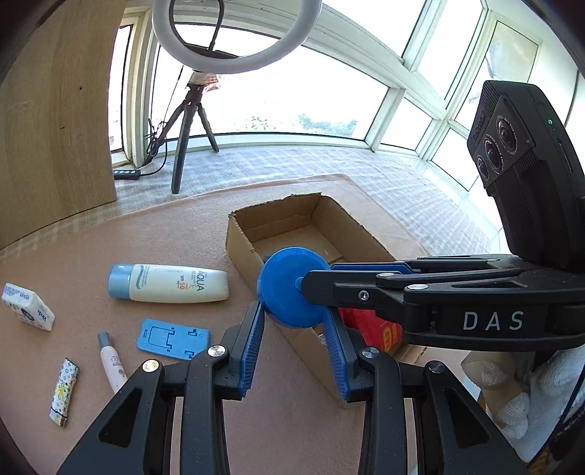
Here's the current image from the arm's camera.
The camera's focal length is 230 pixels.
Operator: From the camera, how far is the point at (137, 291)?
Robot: 192 millimeters
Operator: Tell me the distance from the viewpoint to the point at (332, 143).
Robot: 730 millimeters
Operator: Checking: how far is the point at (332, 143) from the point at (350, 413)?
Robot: 777 millimeters
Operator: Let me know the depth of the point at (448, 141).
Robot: 1179 millimeters
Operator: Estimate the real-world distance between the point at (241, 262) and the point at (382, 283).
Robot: 202 millimeters
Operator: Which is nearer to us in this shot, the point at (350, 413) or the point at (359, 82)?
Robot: the point at (350, 413)
